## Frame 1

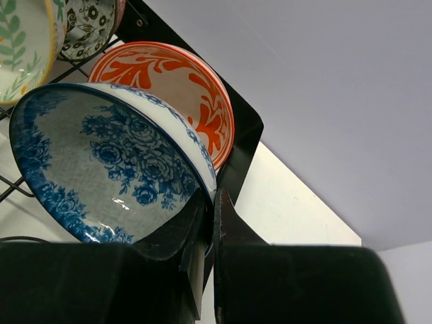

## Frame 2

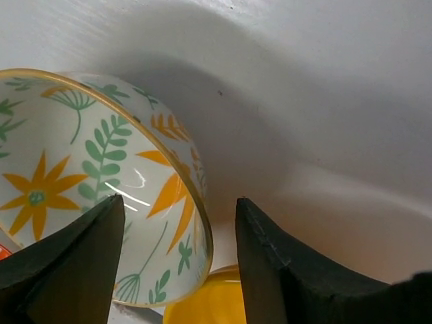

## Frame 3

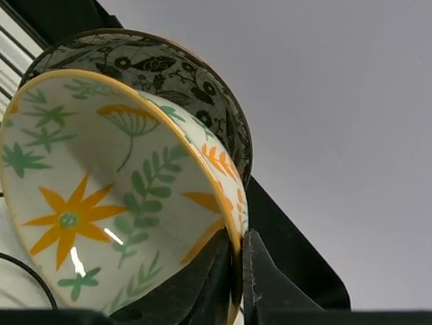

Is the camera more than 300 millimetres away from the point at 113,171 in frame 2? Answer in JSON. {"answer": false}
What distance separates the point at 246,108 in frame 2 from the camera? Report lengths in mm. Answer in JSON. {"answer_mm": 166}
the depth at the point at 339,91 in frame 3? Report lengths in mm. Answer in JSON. {"answer_mm": 309}
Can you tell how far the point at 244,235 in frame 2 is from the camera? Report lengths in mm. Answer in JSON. {"answer_mm": 120}
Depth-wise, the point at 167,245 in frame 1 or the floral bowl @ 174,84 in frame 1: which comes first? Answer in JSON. {"answer": "point at 167,245 in frame 1"}
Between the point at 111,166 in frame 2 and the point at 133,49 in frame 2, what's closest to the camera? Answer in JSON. {"answer": "point at 133,49 in frame 2"}
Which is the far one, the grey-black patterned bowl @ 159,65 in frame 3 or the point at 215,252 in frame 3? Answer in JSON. {"answer": "grey-black patterned bowl @ 159,65 in frame 3"}
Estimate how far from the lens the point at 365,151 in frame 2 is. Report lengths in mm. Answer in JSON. {"answer_mm": 158}
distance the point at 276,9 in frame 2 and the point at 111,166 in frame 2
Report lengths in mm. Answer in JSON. {"answer_mm": 116}
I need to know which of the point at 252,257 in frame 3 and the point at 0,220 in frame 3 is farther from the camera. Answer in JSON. {"answer": "point at 0,220 in frame 3"}
